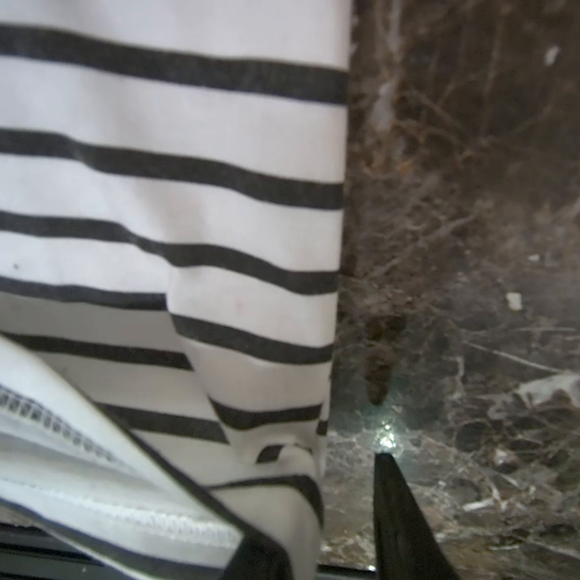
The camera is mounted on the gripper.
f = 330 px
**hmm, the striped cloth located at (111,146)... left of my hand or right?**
left

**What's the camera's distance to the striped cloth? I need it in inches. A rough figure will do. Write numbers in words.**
three inches

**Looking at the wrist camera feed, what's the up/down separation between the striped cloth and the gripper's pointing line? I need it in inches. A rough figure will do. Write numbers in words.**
three inches up

